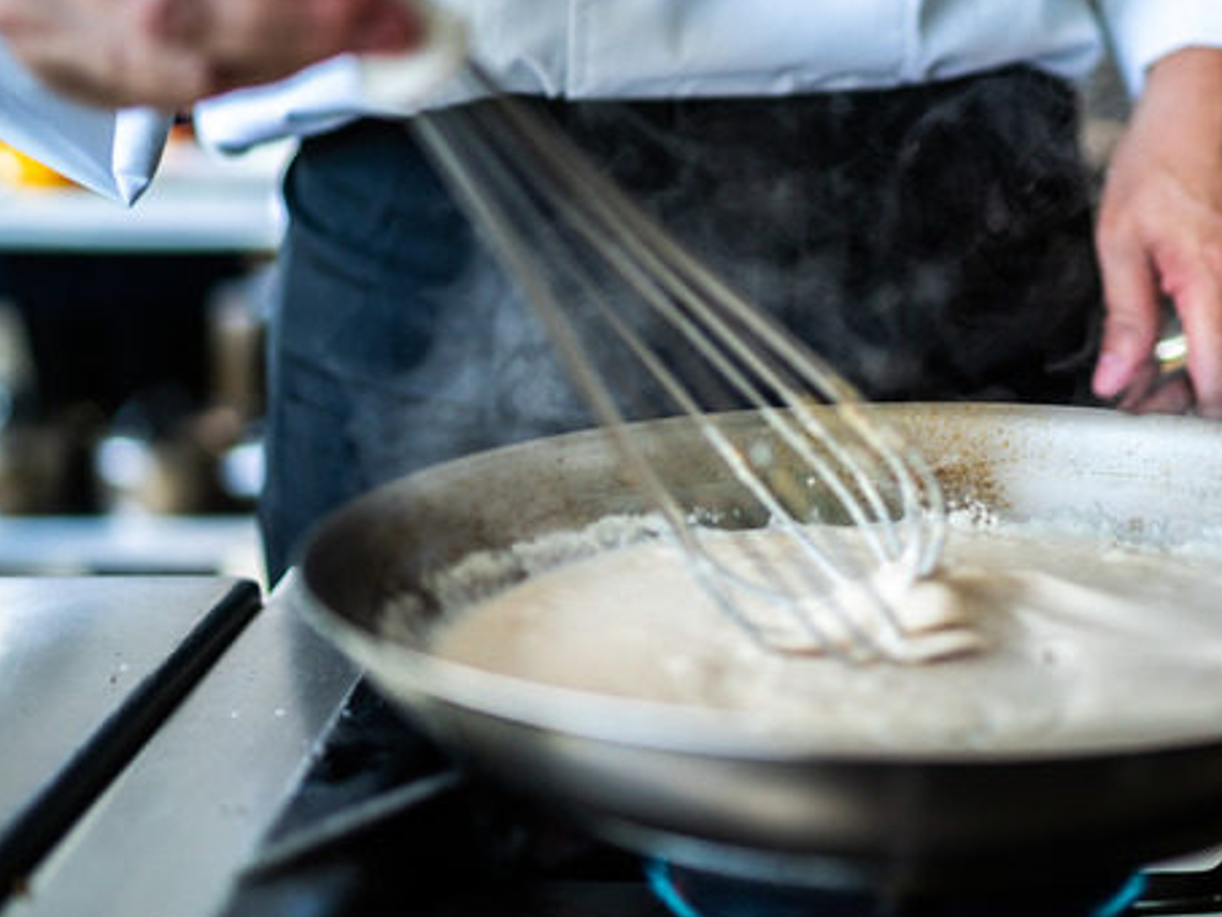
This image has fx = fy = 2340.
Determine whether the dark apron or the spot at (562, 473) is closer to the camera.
The spot at (562, 473) is closer to the camera.
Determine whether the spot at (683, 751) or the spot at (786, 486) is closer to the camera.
The spot at (683, 751) is closer to the camera.
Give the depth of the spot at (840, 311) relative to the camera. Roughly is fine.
It's 727 millimetres away.
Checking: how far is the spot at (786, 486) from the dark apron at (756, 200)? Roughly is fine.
About 115 millimetres.
